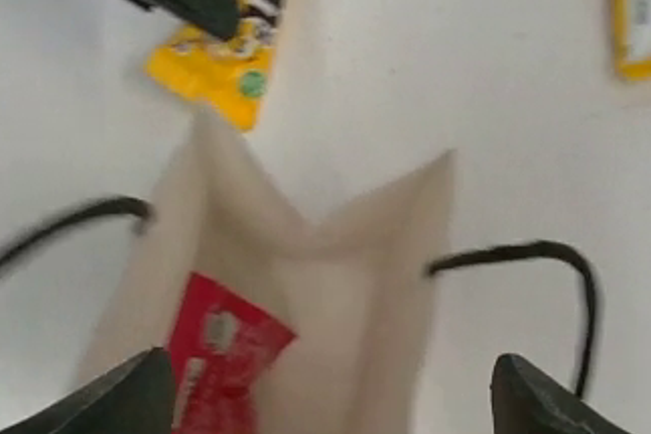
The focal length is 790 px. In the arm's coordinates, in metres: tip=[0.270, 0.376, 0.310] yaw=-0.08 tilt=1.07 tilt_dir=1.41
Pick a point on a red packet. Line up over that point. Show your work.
Red packet: pixel (214, 372)
Where the gripper would land: (278, 402)
Gap right in the picture: about -0.032 m
Gap up in the picture: about 0.012 m
Picture right, in the arm's axes = (cos(yaw), sin(yaw)) = (cos(-0.08), sin(-0.08)) = (0.997, -0.080)
Picture up, in the arm's axes = (-sin(yaw), cos(yaw)) = (0.080, 0.997)
Move = gap right * picture right + gap up * picture up = -0.032 * (0.997, -0.080) + 0.012 * (0.080, 0.997) = (-0.031, 0.015) m
New position = tip + move = (0.270, 0.376) + (-0.031, 0.015) = (0.239, 0.391) m
Distance to move = sqrt((-0.031)^2 + 0.015^2) = 0.034 m
Lined up to begin with (within 0.02 m)? 0.034 >= 0.02, so no
